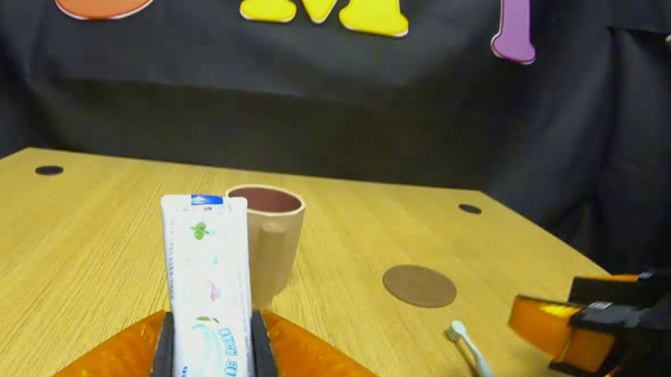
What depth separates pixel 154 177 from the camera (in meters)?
0.536

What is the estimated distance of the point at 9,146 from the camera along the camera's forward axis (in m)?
0.517

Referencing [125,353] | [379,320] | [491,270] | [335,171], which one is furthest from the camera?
[335,171]

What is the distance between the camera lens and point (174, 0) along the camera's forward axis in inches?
20.92

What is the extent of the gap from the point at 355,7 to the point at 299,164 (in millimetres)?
369

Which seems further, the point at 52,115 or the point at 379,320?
the point at 52,115

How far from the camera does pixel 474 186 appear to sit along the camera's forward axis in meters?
0.848

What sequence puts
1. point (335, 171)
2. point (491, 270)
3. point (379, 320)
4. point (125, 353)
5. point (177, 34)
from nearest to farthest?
point (125, 353), point (379, 320), point (491, 270), point (177, 34), point (335, 171)

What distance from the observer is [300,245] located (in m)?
0.419

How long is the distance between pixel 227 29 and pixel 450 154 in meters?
0.554

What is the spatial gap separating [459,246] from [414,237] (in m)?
0.073

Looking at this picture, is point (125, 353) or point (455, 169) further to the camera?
point (455, 169)

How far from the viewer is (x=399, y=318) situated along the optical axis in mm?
314

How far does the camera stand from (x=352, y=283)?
1.184 ft

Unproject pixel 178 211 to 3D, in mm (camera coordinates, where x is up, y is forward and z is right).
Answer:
(-10, 124, -58)

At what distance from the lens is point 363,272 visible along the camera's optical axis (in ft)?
1.274

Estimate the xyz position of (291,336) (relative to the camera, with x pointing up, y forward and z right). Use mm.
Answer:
(-64, 127, -13)

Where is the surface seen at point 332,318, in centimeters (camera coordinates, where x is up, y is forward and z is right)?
(-12.7, 29.7, 0.4)

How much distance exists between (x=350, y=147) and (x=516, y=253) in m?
0.395

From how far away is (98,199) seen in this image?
40.7 centimetres

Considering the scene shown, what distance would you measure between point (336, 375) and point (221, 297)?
0.168ft

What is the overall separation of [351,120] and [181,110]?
328mm

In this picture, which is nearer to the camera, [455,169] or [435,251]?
[435,251]
